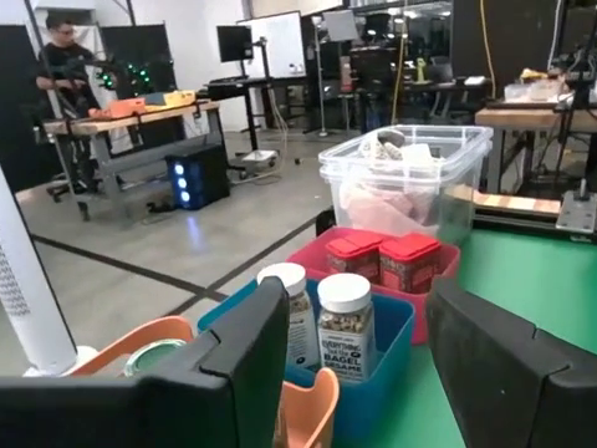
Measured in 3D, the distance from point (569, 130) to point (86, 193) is 3.7 meters.
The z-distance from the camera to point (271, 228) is 3.2 meters.
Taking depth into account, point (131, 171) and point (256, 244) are 1.4 meters apart.
